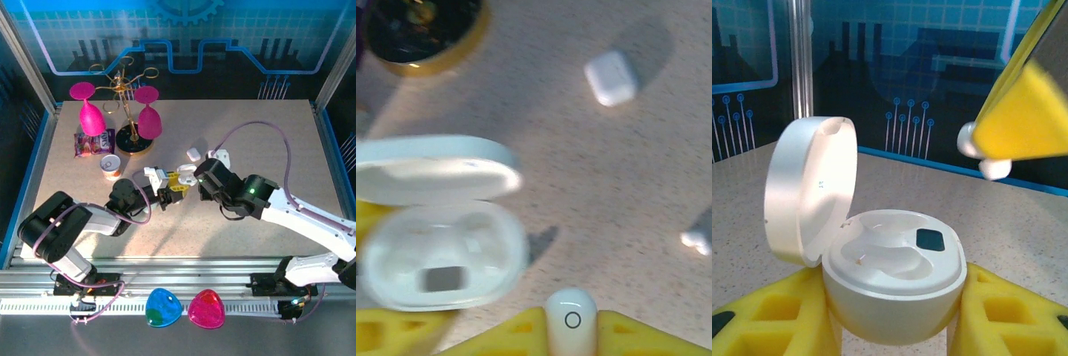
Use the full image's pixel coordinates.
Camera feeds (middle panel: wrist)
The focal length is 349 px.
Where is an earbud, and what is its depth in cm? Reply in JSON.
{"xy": [572, 315], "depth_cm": 8.5}
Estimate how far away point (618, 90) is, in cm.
33.9
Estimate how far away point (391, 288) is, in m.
0.122
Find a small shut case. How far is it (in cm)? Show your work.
Position in the image: (611, 76)
Endpoints: (600, 54), (624, 102)
Size in the image = sqrt((624 - 600)**2 + (102 - 54)**2) = 54 px
Physical size ~ 5.6 cm
Depth = focal length * physical size / size in the image = 349 * 5.6 / 54 = 36.2 cm
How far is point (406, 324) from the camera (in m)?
0.122
